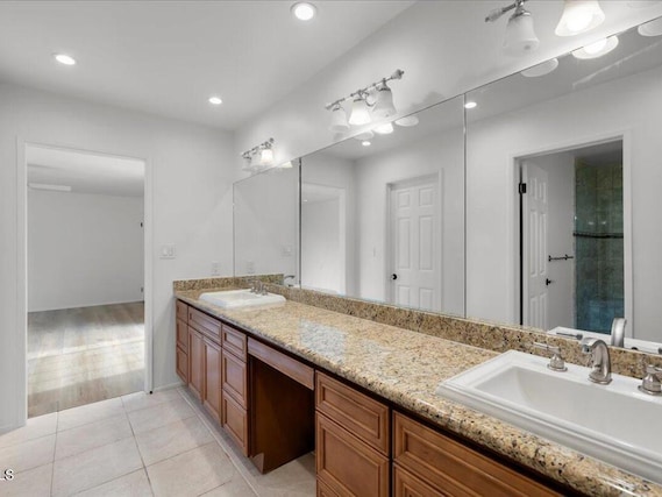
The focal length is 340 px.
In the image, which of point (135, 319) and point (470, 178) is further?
point (135, 319)

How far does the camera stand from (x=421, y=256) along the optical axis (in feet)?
5.57

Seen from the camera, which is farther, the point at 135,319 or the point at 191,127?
the point at 135,319

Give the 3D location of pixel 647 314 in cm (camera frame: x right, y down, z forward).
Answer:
(96, 20, 102)

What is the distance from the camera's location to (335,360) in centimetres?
123

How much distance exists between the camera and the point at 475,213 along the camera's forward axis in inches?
57.4

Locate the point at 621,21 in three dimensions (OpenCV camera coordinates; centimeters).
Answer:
(89, -69, 103)

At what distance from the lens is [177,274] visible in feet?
9.99

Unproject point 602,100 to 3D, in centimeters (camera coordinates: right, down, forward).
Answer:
(88, -48, 109)

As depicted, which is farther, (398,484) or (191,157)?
(191,157)

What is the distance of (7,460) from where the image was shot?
6.66 ft

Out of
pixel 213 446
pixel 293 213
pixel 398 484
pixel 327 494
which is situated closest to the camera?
pixel 398 484

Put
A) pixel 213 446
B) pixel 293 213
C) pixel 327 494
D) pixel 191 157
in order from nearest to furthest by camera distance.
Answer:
pixel 327 494 < pixel 213 446 < pixel 293 213 < pixel 191 157

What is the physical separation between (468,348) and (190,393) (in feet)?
8.13

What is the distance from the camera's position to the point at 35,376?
130 inches

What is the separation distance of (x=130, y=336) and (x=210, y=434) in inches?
121

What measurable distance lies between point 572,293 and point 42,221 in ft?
27.0

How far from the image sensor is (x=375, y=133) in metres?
1.87

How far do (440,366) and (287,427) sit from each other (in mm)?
1186

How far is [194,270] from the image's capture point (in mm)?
3133

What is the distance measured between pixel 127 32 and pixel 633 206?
242cm

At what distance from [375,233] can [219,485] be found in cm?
158

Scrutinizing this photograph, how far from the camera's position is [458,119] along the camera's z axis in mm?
1497
